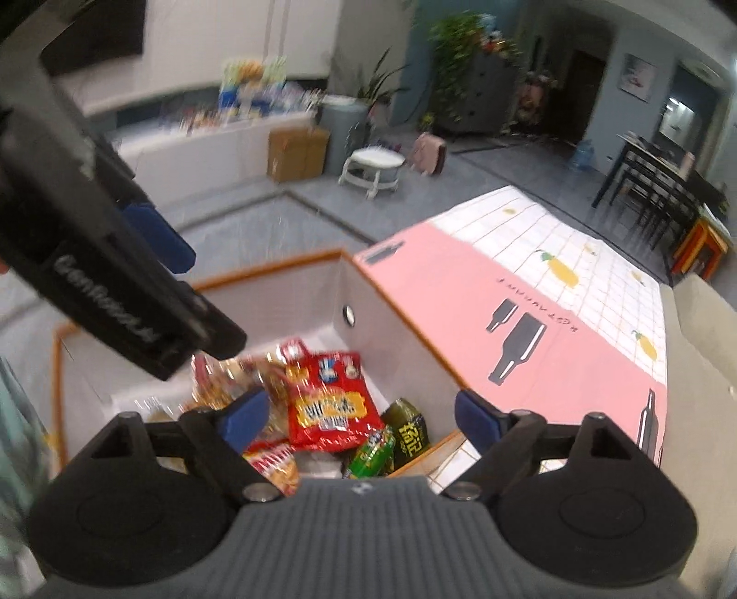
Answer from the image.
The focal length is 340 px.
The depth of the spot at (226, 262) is 1.12 meters.
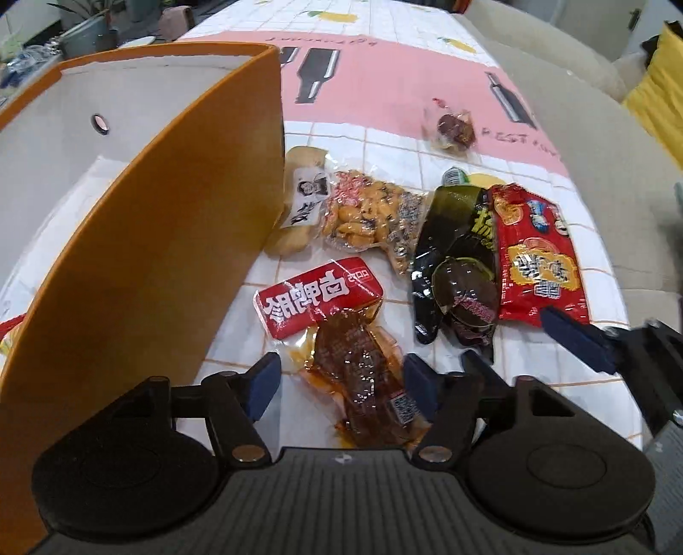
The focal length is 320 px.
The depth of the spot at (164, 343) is 0.12 meters.
